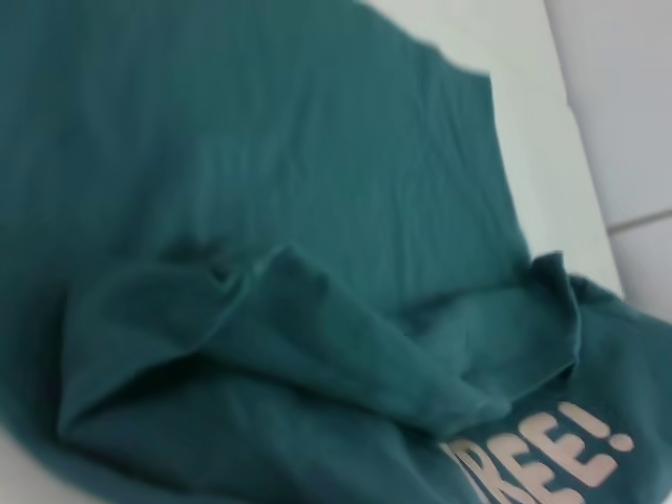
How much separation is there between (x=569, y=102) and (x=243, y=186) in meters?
0.732

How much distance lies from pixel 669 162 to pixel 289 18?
24.68 inches

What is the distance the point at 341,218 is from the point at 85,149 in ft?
0.571

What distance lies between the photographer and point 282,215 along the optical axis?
0.358 m

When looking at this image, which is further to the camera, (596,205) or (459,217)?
(596,205)

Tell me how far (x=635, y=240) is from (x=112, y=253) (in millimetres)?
781

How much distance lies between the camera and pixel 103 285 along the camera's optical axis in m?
0.250

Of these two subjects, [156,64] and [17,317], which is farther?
[156,64]

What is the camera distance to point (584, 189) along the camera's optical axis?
0.880 meters

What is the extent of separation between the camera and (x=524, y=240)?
0.624 meters

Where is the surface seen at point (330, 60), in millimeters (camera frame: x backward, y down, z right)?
(-444, -135, 1)

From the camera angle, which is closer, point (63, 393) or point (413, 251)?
point (63, 393)

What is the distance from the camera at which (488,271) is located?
557 mm

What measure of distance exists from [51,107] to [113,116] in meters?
0.028

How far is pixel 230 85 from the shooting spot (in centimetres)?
35.2

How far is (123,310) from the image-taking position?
249mm

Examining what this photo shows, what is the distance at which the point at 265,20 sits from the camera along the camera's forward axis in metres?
0.395

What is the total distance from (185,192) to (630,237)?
0.737m

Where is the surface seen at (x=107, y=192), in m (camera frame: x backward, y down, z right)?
(-0.274, -0.027, -0.094)

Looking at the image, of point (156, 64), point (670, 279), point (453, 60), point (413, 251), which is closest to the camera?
point (156, 64)

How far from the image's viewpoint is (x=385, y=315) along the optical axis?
0.414m

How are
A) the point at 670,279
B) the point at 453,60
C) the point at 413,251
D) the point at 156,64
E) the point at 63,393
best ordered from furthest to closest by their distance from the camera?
1. the point at 670,279
2. the point at 453,60
3. the point at 413,251
4. the point at 156,64
5. the point at 63,393

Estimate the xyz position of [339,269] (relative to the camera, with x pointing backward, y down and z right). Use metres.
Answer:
(-0.387, 0.008, 0.006)
